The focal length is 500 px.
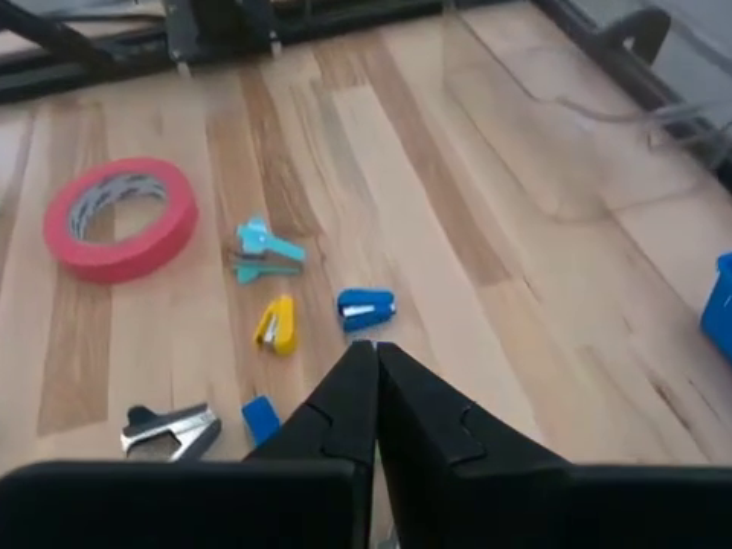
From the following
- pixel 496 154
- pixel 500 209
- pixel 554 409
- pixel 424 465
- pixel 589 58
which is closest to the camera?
pixel 424 465

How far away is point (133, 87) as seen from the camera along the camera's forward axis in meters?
0.529

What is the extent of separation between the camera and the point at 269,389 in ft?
1.047

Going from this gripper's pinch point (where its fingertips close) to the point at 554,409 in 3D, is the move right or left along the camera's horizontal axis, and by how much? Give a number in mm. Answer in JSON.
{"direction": "right", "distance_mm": 112}

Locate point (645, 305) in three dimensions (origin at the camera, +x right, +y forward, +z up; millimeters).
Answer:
(190, 351, -21)

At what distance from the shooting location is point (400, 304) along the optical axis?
35.6 cm

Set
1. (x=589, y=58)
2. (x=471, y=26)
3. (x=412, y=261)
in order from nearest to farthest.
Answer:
(x=412, y=261), (x=589, y=58), (x=471, y=26)

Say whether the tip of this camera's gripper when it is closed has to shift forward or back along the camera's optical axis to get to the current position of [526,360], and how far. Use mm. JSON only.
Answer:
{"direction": "forward", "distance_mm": 220}

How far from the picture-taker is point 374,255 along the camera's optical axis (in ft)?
1.257

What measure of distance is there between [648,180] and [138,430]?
0.421m

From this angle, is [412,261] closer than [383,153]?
Yes

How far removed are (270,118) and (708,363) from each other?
0.410 metres

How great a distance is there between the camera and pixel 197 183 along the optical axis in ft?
1.428

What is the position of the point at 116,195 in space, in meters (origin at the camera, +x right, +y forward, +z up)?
(-0.222, 0.423, 0.070)

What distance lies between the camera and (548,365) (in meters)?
0.327

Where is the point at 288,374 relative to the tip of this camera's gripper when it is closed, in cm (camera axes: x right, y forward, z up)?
(-5.4, 21.6, -4.7)

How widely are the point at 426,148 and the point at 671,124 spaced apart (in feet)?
0.687

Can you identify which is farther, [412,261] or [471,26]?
[471,26]

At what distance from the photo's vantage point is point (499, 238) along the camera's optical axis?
389mm

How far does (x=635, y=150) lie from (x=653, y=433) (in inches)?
9.82

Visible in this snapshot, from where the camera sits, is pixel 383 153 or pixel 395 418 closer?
pixel 395 418

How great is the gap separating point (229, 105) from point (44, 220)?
0.705 ft

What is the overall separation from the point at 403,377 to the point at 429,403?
11 millimetres

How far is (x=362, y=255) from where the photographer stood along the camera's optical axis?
0.383 meters

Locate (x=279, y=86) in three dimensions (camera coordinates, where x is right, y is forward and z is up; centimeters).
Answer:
(-9.2, 52.0, 20.0)

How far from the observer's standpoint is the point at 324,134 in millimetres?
469

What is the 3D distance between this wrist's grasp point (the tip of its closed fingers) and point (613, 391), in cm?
26.1
